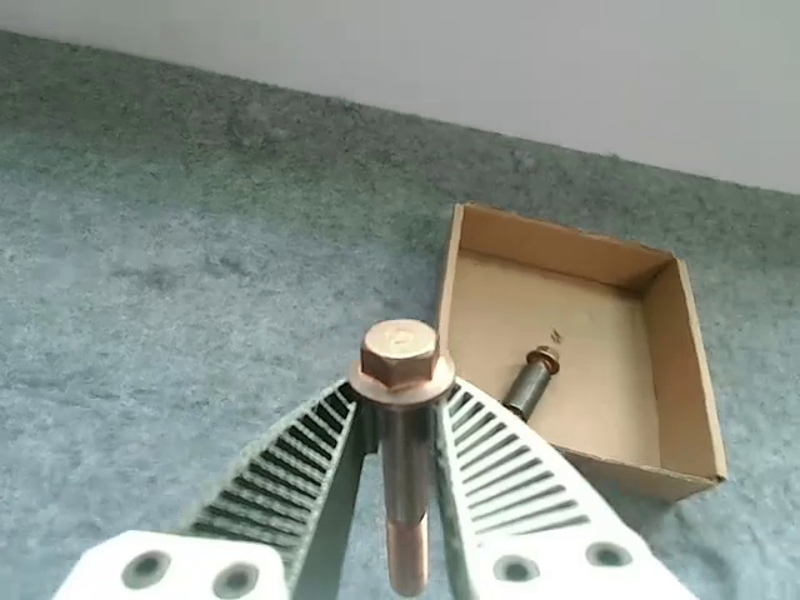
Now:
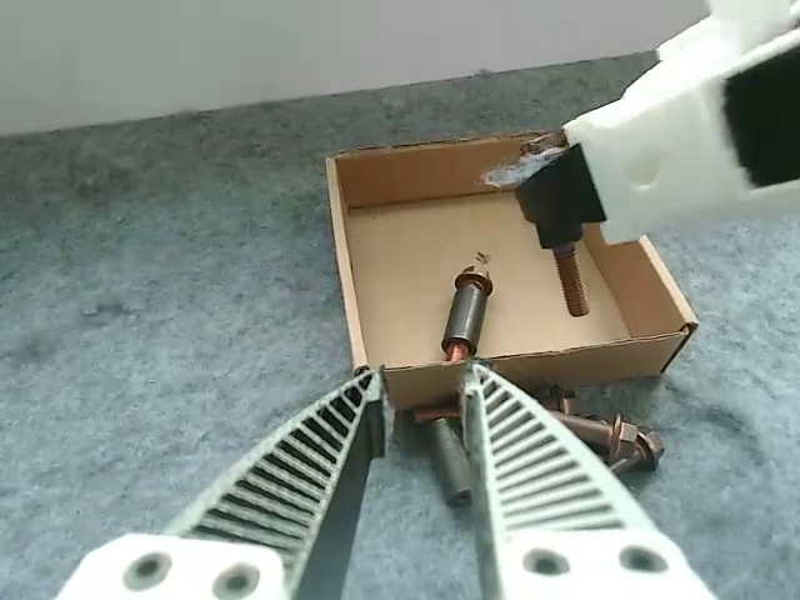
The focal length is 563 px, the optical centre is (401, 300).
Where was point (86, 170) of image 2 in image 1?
[244, 128]
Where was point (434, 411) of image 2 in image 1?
hidden
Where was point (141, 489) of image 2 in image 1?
[217, 436]
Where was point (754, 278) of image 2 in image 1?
[785, 445]
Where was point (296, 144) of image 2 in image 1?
[426, 166]
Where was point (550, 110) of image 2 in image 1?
[662, 217]
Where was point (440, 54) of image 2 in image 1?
[581, 127]
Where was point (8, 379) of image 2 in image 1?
[132, 296]
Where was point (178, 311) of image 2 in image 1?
[285, 288]
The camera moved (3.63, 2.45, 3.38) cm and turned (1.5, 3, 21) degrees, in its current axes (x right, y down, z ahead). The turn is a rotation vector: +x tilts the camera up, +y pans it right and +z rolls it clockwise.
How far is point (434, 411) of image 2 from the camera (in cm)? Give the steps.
Same point in image 1: hidden, so can't triangulate
Estimated depth ≈ 25.6 cm
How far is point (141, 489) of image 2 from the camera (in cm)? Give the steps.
Same point in image 1: (217, 436)
Lens distortion: small
Without the rotation = (217, 436) rotated by (-1.5, -3, -21) degrees = (248, 518)
Shift in x = 248 − 141 = 107 px
Pixels from centre = 248 − 401 = -153 px
Depth = (focal length × move right − pixels from centre × move ahead) / shift = (563 × 3.63 − (-153) × 3.38) / 107 = (2043.69 − (-517.14)) / 107 = 2560.83 / 107 = 23.9 cm
